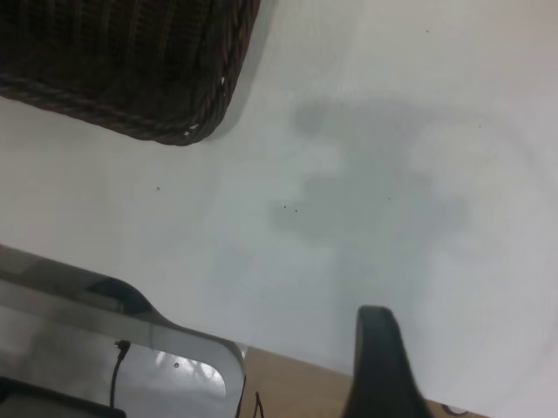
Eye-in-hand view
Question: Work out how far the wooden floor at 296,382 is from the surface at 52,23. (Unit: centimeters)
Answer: 107.1

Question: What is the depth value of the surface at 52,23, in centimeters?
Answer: 41.4

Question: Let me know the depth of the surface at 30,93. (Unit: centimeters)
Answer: 33.7

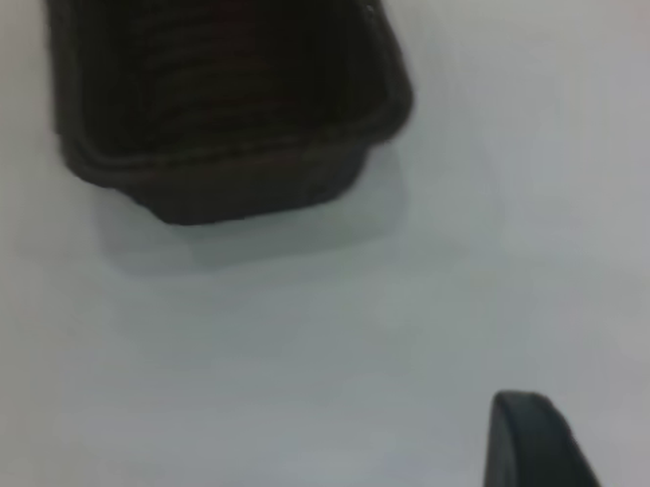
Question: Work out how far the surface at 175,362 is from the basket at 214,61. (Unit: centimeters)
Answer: 22.6

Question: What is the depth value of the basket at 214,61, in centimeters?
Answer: 57.7

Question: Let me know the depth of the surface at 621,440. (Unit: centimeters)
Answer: 45.8

